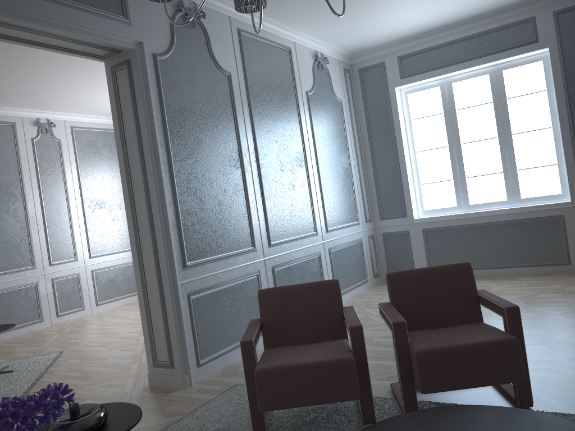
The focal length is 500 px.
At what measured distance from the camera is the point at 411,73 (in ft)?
18.6

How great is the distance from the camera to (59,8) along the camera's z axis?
8.96ft

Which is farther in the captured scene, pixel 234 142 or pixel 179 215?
pixel 234 142

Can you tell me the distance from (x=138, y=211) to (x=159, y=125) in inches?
22.9

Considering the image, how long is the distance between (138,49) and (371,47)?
3332 mm

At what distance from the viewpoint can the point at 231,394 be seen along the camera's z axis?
9.58 ft

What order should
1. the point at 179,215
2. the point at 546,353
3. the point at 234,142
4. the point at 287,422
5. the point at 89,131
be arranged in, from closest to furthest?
the point at 287,422 → the point at 546,353 → the point at 179,215 → the point at 234,142 → the point at 89,131

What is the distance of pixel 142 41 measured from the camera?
3.20m

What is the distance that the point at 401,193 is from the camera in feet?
19.1

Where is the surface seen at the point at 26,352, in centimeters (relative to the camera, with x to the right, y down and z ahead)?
(-257, 144, 490)

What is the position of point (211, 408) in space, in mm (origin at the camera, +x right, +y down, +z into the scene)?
(-420, 1112, 2746)

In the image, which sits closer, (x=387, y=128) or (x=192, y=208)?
(x=192, y=208)

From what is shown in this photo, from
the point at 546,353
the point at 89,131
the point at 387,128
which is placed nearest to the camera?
the point at 546,353

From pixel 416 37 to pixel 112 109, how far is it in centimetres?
365

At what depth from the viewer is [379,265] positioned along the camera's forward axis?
6026 millimetres

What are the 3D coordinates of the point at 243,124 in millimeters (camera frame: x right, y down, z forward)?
(-357, -669, 4034)

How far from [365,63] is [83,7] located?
380 cm

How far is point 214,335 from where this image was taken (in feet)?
11.3

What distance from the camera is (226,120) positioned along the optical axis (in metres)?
3.85

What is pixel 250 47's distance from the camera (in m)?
4.26

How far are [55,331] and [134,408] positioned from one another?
4.56m

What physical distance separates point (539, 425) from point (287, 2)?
361cm

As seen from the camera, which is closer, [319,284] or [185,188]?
[319,284]
